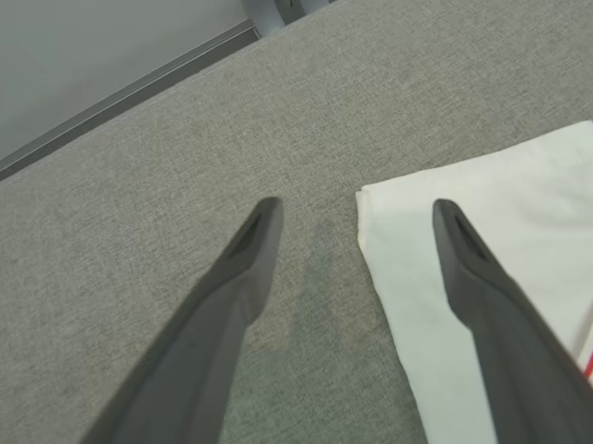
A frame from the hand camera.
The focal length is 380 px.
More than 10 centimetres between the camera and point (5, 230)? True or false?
true
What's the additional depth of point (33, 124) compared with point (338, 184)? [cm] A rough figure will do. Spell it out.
thirty-six centimetres
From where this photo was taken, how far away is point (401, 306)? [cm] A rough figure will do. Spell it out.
sixteen centimetres
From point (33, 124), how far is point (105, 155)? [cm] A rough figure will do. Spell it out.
forty-two centimetres
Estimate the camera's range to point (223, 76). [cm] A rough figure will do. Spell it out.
twenty-one centimetres
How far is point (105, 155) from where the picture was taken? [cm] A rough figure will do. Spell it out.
twenty-one centimetres
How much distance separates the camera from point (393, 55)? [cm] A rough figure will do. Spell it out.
nineteen centimetres
